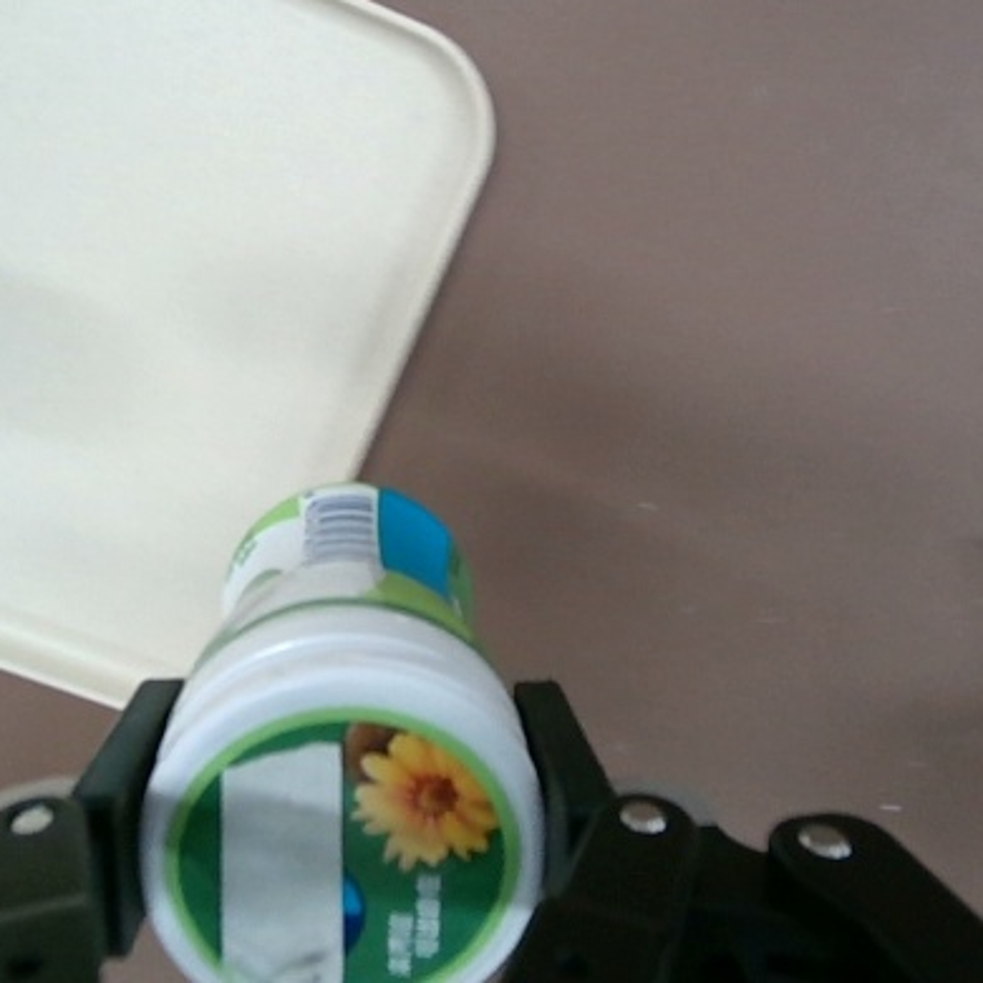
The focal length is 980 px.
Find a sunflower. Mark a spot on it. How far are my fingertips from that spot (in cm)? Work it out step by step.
Where the fingertips would meet: at (356, 713), depth: about 15.5 cm
Sunflower: at (419, 800), depth: about 12.3 cm
Ahead = object depth - fingertip depth = 12.3 - 15.5 = -3.2 cm
Right of the fingertips: about 1.0 cm
Down from the fingertips: about 0.0 cm
Distance = sqrt(ahead^2 + right^2 + down^2) = sqrt((-3.2)^2 + 1.0^2 + 0.0^2) = 3.4 cm
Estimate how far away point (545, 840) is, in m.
0.122
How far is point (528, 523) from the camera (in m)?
0.355
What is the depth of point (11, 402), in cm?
33.7
